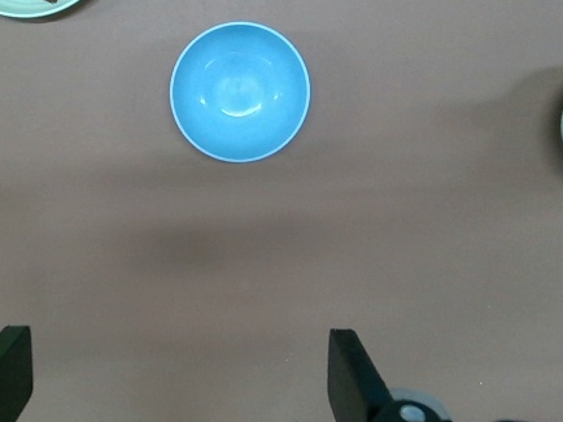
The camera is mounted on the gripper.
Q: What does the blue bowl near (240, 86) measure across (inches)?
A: 5
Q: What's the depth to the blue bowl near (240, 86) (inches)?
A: 21
